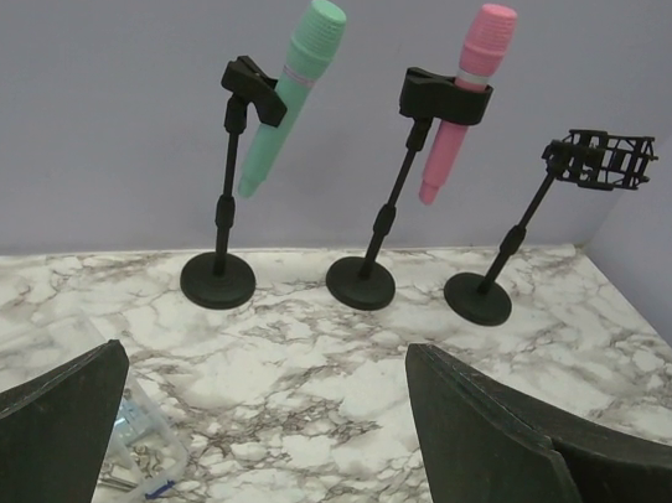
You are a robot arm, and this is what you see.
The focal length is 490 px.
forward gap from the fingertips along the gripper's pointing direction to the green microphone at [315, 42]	380 millimeters.
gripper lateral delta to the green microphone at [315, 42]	Right by 30 millimeters.
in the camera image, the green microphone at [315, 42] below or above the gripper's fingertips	Above.
